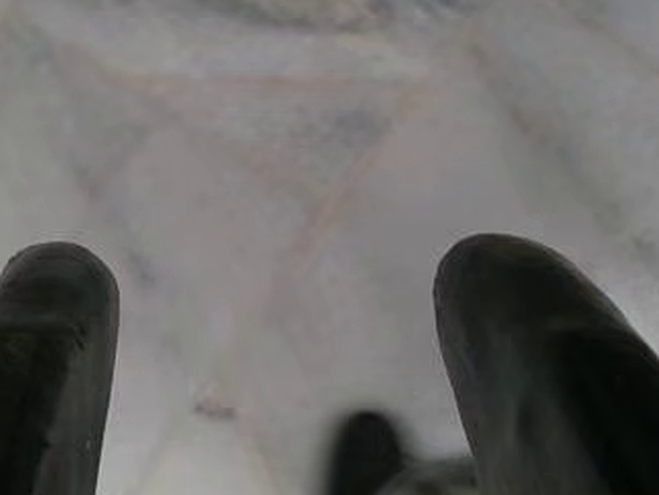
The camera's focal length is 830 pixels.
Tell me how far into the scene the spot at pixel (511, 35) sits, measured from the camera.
Maybe 66.0 cm.
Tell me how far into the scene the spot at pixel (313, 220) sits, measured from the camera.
Maybe 63.3 cm.
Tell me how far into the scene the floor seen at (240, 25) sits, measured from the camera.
Maybe 64.5 cm.
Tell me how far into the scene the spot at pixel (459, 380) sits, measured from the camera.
Maybe 10.1 cm.
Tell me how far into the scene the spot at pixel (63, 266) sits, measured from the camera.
Maybe 8.8 cm.
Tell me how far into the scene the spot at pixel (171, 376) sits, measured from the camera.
Maybe 61.3 cm.
